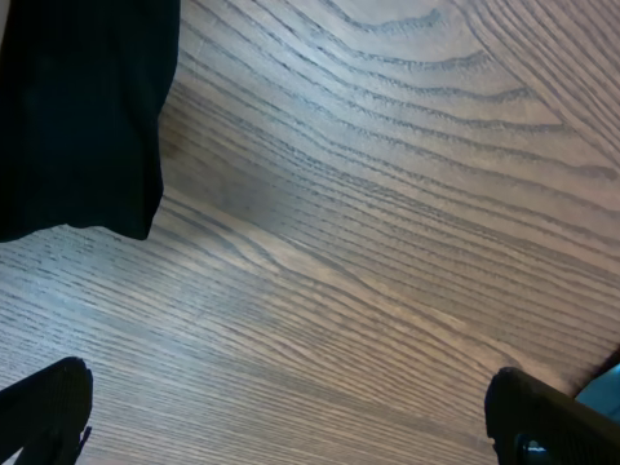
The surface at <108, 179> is 5.7 cm above the table.
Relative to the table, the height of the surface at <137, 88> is 5.5 cm.
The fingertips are 11.1 cm off the table.
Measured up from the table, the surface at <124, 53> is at 5.6 cm.
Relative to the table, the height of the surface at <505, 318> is 0.0 cm.
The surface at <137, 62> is 5.4 cm above the table.
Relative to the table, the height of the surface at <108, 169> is 5.8 cm.
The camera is 18.2 cm above the table.
